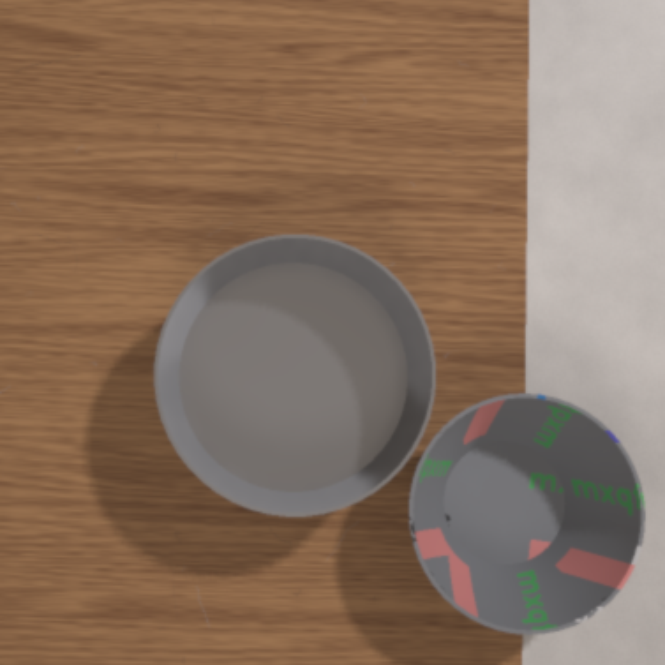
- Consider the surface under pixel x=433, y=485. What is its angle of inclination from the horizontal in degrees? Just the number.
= 62
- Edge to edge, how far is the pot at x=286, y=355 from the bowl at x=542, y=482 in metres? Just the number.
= 0.005
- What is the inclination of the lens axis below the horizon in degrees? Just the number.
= 84
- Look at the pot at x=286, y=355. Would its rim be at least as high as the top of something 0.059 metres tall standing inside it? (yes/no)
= no
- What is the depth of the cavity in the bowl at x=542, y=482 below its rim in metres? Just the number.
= 0.033
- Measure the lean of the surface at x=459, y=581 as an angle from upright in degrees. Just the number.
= 27
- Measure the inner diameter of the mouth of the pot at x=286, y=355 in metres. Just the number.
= 0.098
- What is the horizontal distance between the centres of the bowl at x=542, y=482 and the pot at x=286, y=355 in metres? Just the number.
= 0.097
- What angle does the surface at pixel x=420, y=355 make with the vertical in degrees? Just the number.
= 6
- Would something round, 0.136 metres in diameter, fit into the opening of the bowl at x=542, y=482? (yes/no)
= no
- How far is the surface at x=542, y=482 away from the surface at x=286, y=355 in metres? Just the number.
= 0.113
